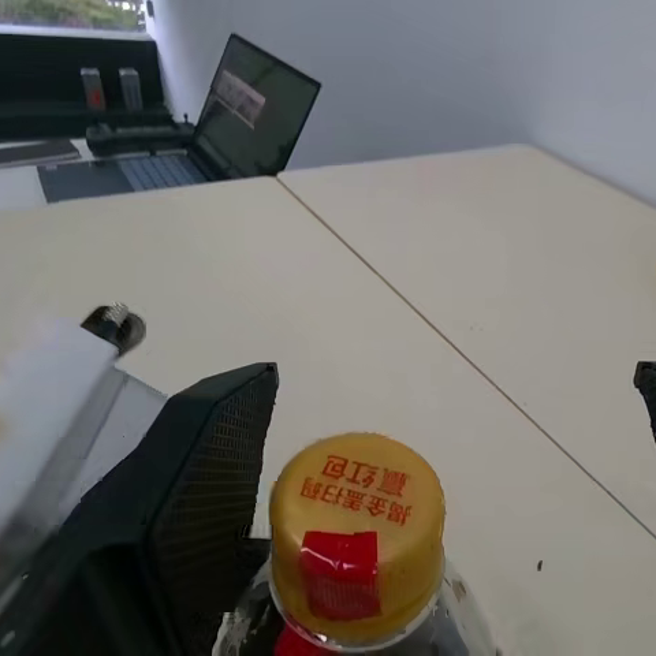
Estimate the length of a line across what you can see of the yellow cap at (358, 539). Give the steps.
Physical size: about 2.5 cm
Endpoints: (274, 539), (440, 539)
Apparent size = 440 - 274 = 166 px
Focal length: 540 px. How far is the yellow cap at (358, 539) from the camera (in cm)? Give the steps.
Depth = focal length * physical size / apparent size = 540 * 2.5 / 166 = 8.1 cm
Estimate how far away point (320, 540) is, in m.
0.078
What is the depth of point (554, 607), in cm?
24.1
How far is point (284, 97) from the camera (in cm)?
81.1
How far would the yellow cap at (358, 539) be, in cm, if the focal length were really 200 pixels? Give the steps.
Depth = focal length * physical size / apparent size = 200 * 2.5 / 166 = 3.0 cm
